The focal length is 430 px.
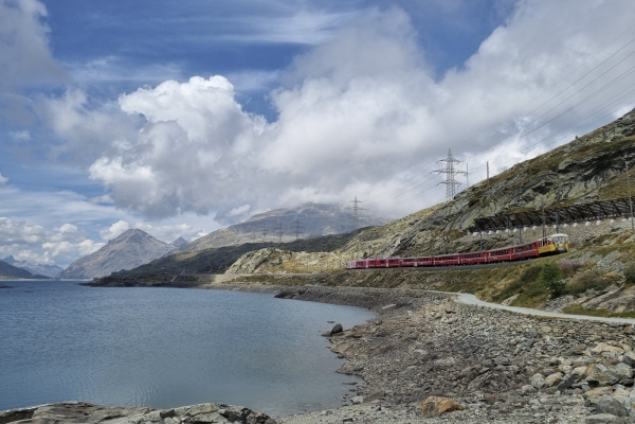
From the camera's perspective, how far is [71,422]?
21578mm

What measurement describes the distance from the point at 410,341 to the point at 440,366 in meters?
11.3

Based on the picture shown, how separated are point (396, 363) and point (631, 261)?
20824 mm

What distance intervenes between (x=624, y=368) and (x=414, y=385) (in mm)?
12285

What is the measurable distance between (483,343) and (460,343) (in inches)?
102

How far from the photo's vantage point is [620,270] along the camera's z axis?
35.4 metres

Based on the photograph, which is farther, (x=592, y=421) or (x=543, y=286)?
(x=543, y=286)

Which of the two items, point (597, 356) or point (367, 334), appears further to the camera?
point (367, 334)

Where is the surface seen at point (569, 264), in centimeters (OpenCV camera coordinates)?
(2481, 515, 4259)

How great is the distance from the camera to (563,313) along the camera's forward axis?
3388cm

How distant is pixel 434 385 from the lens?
25.6 metres

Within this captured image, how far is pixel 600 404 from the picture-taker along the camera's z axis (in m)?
14.4

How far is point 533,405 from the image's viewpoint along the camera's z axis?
57.3 ft

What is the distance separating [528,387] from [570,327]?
31.0 feet

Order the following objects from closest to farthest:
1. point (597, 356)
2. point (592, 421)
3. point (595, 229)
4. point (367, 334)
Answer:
1. point (592, 421)
2. point (597, 356)
3. point (367, 334)
4. point (595, 229)

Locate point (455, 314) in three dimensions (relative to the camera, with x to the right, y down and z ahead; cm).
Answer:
(1514, 1119, 4750)

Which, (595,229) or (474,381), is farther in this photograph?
(595,229)

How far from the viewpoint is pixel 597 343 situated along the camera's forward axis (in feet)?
75.1

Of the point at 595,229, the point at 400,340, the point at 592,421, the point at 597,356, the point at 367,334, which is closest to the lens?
the point at 592,421

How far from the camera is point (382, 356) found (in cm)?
3772

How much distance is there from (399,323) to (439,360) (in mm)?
20597

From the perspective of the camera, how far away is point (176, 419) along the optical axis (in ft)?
61.1

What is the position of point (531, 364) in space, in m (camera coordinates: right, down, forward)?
(11.61, 8.23, 23.48)
